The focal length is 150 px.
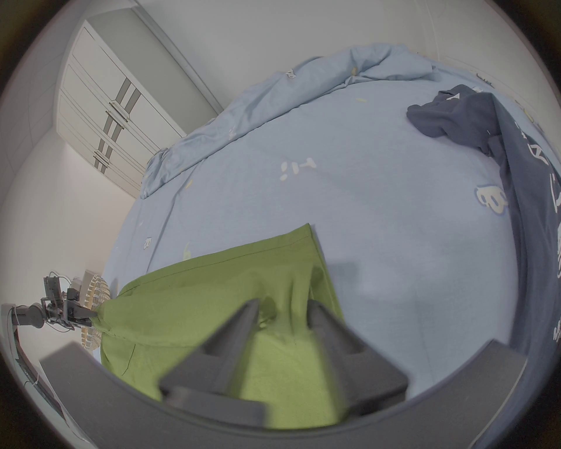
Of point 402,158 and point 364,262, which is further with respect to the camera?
point 402,158

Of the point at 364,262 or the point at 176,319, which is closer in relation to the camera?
the point at 364,262

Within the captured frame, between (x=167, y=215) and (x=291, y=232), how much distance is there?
1.120ft

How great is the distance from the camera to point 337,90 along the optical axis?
0.984 ft

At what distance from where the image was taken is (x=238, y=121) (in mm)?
352

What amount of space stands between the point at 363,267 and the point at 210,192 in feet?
0.879

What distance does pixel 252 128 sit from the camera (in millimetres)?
349

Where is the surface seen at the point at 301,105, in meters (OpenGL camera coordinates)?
(0.054, 0.295, -0.316)

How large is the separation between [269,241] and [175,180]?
1.680 ft

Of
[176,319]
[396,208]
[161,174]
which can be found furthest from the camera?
[161,174]

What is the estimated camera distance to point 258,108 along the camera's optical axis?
33.6 cm

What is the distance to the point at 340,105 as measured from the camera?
243mm

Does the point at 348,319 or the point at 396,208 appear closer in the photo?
the point at 348,319

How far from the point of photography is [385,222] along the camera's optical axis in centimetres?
10.9

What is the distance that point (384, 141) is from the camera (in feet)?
0.495

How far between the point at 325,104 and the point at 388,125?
0.565 ft

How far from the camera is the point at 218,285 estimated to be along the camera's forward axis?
163mm

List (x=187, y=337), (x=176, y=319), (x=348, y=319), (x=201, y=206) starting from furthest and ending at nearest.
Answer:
(x=201, y=206), (x=176, y=319), (x=187, y=337), (x=348, y=319)

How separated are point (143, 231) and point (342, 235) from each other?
1.792 ft

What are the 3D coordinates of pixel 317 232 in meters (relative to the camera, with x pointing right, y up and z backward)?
(0.033, -0.007, -0.132)

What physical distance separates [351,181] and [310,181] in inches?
1.81

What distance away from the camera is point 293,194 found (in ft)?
0.553

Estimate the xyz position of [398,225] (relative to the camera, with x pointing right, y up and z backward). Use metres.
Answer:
(0.095, -0.001, -0.102)
